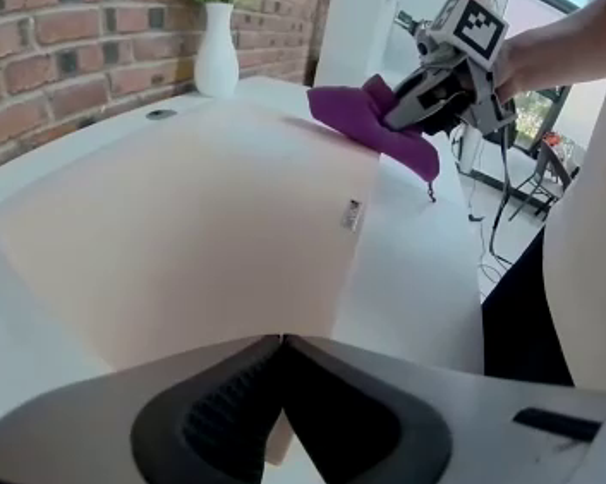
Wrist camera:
the surface at x=438, y=263 distance to camera	10.8 inches.
camera-to-surface at x=160, y=38 distance	15.7 inches.
depth offset the surface at x=404, y=59 relative to the surface at x=395, y=277	61.8 inches.
which nearer the surface at x=91, y=114 vs the surface at x=337, y=352	The surface at x=337, y=352.
the surface at x=62, y=119 depth from viewpoint	11.9 inches.
line length the surface at x=404, y=59 to the surface at x=438, y=263	90.6 inches.
